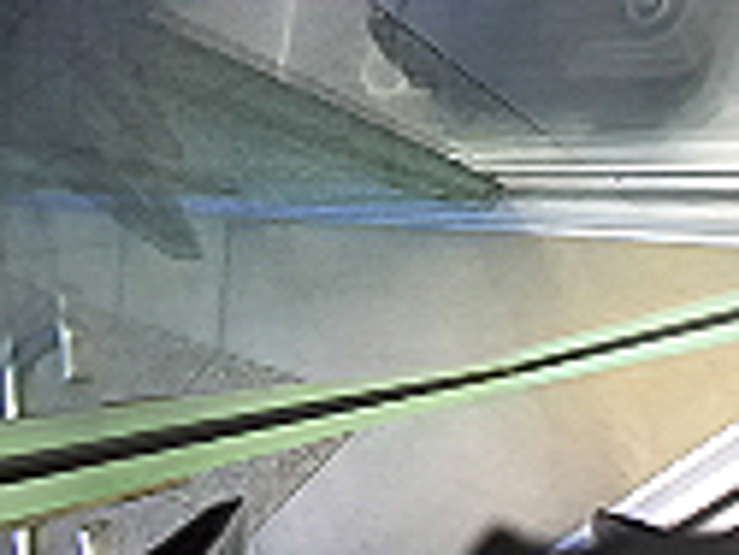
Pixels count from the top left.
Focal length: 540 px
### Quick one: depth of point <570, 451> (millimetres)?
1099

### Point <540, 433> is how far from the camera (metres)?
1.156

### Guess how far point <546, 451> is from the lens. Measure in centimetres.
114.3

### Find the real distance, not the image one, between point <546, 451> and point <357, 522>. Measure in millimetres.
650

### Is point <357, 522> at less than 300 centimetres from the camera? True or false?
true

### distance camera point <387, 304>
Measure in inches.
54.7

